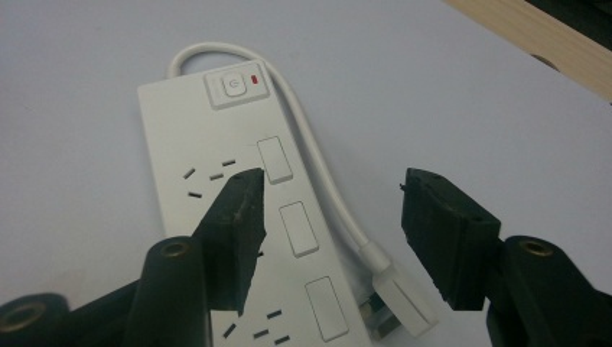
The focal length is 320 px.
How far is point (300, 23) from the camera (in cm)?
26.7
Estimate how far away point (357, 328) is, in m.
0.16
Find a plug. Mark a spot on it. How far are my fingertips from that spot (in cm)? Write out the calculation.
Where the fingertips would meet: at (330, 191), depth ≈ 11.2 cm
Plug: at (399, 291), depth ≈ 15.9 cm
Forward = object depth - fingertip depth = 15.9 - 11.2 = 4.7 cm
Right of the fingertips ≈ 3.9 cm
Down from the fingertips ≈ 5.4 cm
Total distance = √(forward² + right² + down²) = √(4.7² + 3.9² + 5.4²) = 8.2 cm
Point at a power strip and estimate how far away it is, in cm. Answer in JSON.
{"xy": [217, 132], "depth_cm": 19.6}
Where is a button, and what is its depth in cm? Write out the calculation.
Pixel: (319, 289)
Edge pixels: (315, 313), (338, 305)
Apparent size = √((338 - 315)² + (313 - 305)²) = 24 px
Actual size ≈ 1.3 cm
Distance from the camera = focal length · actual size / apparent size = 320 · 1.3 / 24 = 17.3 cm
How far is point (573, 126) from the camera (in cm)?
25.0
